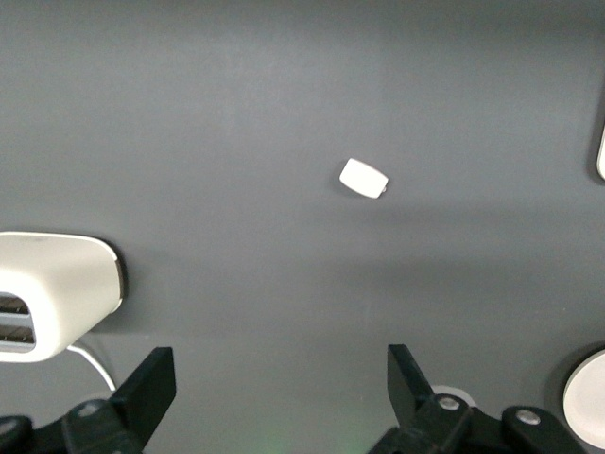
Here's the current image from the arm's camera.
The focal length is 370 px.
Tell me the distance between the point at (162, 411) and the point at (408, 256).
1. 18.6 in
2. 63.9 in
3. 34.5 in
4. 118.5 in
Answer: 1. 18.6 in
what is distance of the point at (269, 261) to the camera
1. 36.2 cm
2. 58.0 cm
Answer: 2. 58.0 cm
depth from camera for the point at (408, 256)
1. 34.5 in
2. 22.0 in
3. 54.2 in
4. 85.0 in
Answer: 2. 22.0 in
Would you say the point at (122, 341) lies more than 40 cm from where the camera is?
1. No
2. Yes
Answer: 2. Yes
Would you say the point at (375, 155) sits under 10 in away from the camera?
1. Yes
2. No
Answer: 2. No
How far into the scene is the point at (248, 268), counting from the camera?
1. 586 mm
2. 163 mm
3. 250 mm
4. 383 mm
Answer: 1. 586 mm
